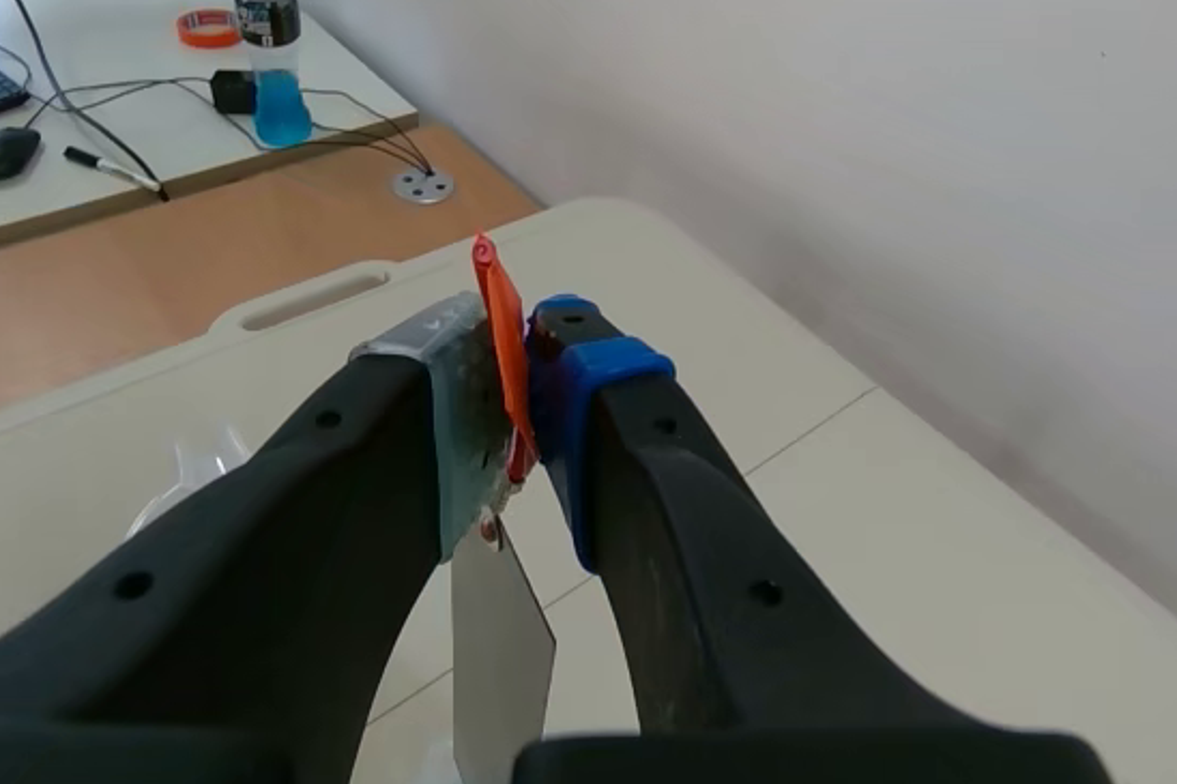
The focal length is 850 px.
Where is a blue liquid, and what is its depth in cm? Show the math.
Position in the image: (282, 117)
Endpoints: (266, 73), (290, 145)
Size in pixels = sqrt((290 - 266)^2 + (145 - 73)^2) = 76 px
Actual size: about 9.0 cm
Distance = focal length * actual size / size in pixels = 850 * 9.0 / 76 = 100.7 cm
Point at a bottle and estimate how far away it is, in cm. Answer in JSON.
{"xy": [269, 5], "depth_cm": 94.0}
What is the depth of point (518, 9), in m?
0.93
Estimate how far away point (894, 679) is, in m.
0.06
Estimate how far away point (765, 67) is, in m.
0.71
